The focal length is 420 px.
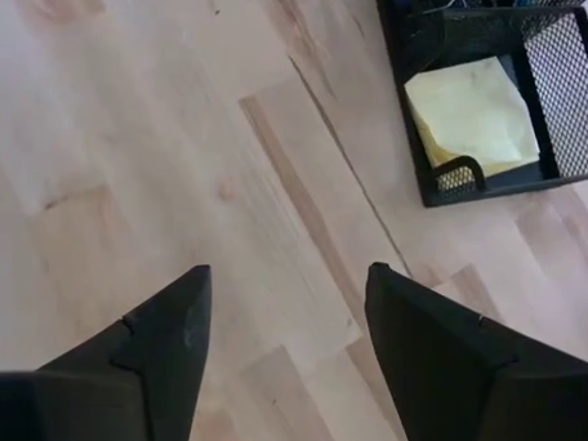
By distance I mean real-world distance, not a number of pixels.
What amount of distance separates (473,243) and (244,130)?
0.17 m

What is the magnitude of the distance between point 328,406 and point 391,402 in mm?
40

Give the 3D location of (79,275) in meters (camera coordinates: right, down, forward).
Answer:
(-0.115, 0.029, 0.214)

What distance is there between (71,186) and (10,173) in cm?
3.2

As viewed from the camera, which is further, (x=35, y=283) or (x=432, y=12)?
(x=432, y=12)

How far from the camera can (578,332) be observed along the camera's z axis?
0.994 ft

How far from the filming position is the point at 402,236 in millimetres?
275

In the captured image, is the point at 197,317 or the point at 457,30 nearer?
the point at 197,317

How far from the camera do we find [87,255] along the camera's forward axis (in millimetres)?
217

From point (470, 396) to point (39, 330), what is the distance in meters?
0.21

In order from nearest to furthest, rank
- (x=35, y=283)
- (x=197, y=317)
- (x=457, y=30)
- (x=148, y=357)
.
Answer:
(x=148, y=357)
(x=197, y=317)
(x=35, y=283)
(x=457, y=30)

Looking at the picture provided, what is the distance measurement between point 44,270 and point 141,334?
0.18 metres

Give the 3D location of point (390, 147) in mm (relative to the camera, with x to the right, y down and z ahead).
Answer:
(63, -48, 283)

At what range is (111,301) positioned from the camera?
21.8 cm

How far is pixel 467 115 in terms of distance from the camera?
0.29m

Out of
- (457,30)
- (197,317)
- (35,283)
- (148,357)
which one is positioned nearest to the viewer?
(148,357)

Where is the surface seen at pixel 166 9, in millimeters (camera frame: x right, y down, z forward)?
(-79, -131, 252)

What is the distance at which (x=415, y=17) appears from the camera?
0.897ft

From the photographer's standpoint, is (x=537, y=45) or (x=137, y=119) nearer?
(x=137, y=119)

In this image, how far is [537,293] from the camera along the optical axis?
0.977ft

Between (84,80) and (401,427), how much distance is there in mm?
276

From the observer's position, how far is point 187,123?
9.65 inches

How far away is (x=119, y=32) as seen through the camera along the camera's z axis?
241mm
